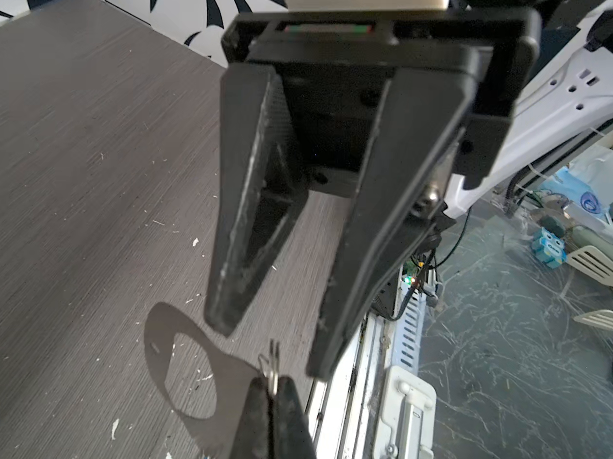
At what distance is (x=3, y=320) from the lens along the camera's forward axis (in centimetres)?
30.9

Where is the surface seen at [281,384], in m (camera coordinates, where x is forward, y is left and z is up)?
(0.089, 0.007, -0.039)

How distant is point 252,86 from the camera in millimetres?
101

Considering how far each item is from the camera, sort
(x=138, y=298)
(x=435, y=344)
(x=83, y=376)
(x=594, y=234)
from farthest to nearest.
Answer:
1. (x=594, y=234)
2. (x=435, y=344)
3. (x=138, y=298)
4. (x=83, y=376)

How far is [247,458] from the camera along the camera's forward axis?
6.5 cm

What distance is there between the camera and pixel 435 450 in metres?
0.415

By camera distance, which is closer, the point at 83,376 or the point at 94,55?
the point at 83,376

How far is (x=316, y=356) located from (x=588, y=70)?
0.401 m

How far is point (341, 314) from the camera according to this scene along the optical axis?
8.5 centimetres

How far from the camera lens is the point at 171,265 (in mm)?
407

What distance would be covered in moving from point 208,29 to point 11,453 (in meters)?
0.730

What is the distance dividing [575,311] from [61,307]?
2.600 feet

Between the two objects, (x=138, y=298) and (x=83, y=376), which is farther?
(x=138, y=298)

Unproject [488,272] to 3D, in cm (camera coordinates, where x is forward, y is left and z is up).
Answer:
(60.8, -30.9, -6.7)

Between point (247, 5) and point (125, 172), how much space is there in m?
0.415

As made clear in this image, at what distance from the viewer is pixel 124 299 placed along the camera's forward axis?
36.5 centimetres

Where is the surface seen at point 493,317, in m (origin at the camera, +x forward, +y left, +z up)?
(0.556, -0.287, -0.126)

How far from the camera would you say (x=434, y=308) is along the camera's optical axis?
523 millimetres

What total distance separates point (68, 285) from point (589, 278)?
880 mm

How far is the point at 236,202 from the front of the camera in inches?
3.77

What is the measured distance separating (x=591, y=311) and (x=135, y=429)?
2.449ft

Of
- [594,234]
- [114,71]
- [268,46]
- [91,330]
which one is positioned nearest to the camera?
[268,46]

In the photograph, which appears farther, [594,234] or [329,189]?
[594,234]
